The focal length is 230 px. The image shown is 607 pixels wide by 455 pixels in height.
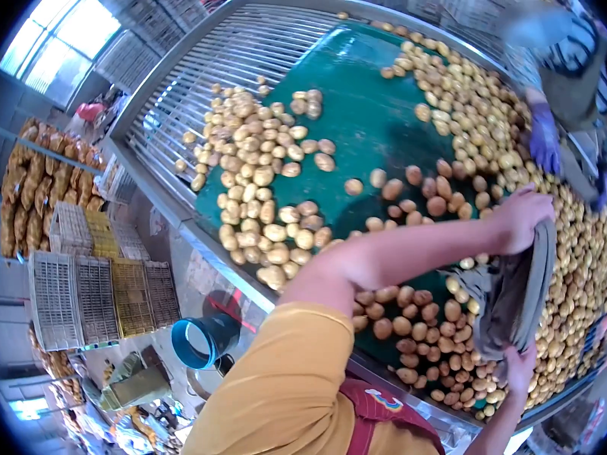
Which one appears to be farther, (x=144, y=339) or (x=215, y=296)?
(x=144, y=339)

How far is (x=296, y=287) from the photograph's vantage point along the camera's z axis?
268 millimetres

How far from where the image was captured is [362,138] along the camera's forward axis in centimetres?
54.6

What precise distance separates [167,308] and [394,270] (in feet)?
5.644

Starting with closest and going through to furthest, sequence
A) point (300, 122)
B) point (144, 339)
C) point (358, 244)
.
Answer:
point (358, 244)
point (300, 122)
point (144, 339)

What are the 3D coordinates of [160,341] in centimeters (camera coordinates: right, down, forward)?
(-126.4, 98.4, 157.4)

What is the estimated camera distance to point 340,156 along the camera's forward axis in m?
0.548

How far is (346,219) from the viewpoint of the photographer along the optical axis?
1.734ft

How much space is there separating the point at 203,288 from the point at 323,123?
1.318 meters

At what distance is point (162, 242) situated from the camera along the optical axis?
1.740 metres

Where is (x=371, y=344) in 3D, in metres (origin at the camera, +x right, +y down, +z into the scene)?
(0.160, 0.279, 0.488)

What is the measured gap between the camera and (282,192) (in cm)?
56.5

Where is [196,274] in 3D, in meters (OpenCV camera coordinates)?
(-0.763, 0.330, 1.504)

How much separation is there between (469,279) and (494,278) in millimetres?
69

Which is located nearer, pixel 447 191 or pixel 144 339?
pixel 447 191

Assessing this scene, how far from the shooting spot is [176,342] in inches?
43.55

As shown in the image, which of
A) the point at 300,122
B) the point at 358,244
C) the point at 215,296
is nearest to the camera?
the point at 358,244

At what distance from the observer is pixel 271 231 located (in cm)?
53.0

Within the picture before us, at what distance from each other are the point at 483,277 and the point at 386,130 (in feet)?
1.424

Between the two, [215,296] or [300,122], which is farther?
[215,296]

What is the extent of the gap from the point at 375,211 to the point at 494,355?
0.424 meters

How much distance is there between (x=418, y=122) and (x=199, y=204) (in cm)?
64.2

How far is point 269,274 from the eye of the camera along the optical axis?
486 mm
